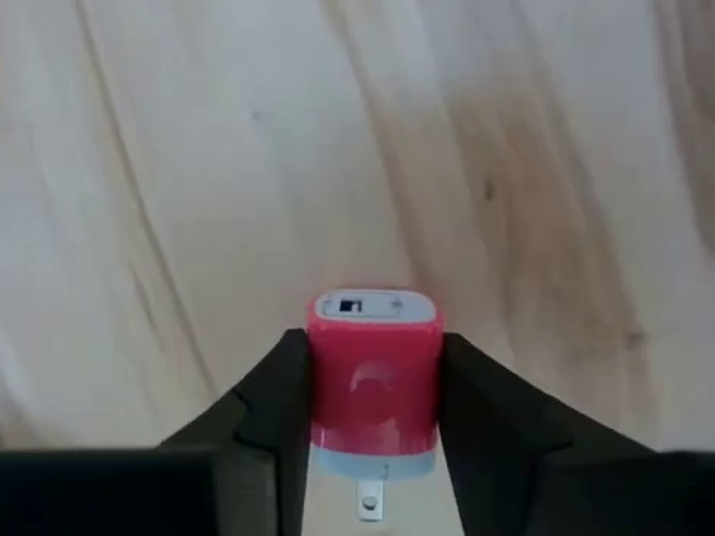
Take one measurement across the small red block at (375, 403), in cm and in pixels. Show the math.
Physical size ≈ 3.9 cm
Opposite edges: (375, 289), (375, 478)
Size in pixels = 478 − 289 = 189 px
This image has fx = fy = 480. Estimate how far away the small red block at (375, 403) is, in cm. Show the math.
Distance = focal length × physical size / size in pixels = 480 × 3.9 / 189 = 9.9 cm
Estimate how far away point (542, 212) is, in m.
0.115
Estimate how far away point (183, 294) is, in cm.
12.8
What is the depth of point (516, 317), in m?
0.121
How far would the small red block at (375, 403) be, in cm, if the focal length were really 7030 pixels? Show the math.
Distance = focal length × physical size / size in pixels = 7030 × 3.9 / 189 = 145.1 cm
